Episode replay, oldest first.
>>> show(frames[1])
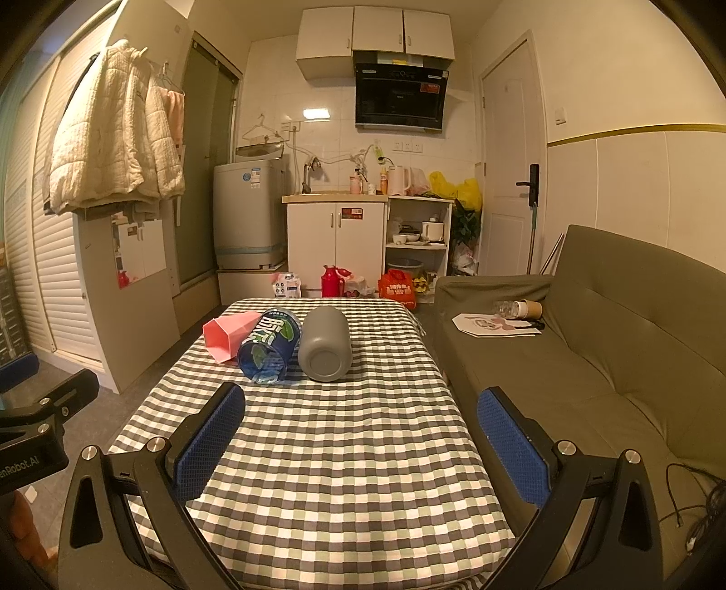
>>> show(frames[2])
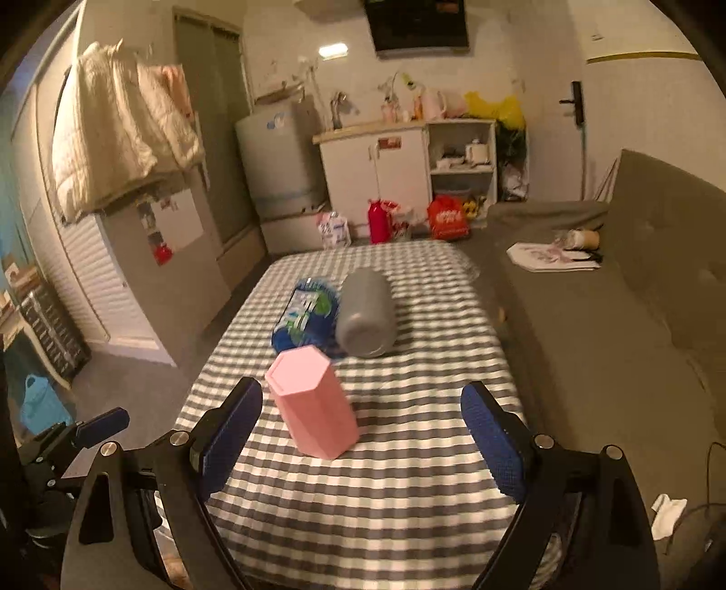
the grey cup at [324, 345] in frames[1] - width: 65 mm.
